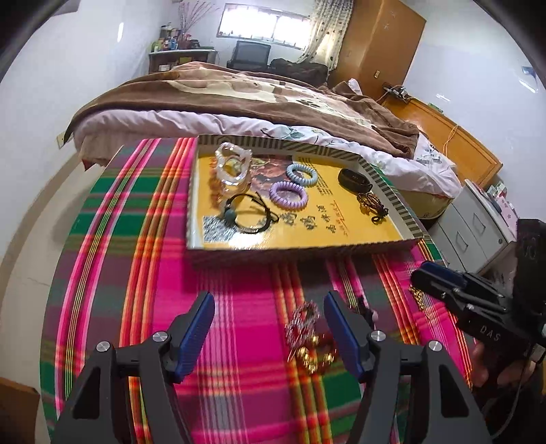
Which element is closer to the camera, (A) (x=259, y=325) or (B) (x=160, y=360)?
(B) (x=160, y=360)

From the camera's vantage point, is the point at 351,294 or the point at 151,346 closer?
the point at 151,346

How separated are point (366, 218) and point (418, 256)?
0.114 meters

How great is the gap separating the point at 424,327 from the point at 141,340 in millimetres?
313

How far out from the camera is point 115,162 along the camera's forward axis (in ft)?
0.866

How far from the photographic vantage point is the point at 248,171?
256 millimetres

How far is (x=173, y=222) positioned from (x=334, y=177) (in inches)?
11.01

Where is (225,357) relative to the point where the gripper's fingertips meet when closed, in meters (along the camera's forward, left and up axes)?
(0.016, 0.036, -0.060)

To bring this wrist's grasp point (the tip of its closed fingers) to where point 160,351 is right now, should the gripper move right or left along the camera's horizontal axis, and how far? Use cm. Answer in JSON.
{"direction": "left", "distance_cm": 4.4}

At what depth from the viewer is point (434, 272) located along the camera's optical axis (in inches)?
6.87

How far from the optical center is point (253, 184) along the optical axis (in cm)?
28.6

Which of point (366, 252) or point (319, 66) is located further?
point (319, 66)

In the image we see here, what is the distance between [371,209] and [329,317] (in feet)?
0.882

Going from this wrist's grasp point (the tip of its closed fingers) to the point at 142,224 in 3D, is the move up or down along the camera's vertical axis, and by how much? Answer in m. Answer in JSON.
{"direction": "up", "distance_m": 0.052}

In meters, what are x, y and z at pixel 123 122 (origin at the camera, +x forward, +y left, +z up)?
(0.456, 0.456, 0.363)

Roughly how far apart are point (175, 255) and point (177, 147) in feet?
0.762

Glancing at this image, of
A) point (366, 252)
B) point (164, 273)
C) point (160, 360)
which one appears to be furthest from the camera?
point (366, 252)

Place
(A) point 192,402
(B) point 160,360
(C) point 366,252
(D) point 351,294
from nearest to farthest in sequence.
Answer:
(B) point 160,360, (A) point 192,402, (D) point 351,294, (C) point 366,252

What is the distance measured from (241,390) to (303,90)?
181.4 cm

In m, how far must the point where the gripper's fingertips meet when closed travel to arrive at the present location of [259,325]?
0.058

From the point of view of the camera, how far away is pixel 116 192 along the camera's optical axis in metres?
0.227

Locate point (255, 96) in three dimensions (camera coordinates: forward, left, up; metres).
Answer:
(0.805, 0.070, 0.655)

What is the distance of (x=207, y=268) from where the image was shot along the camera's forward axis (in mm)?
193

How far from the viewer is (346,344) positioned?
8.2 centimetres

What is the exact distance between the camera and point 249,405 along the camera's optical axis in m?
0.124

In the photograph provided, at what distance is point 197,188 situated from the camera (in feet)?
0.854

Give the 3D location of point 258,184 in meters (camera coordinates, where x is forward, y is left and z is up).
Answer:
(0.289, 0.017, 0.077)
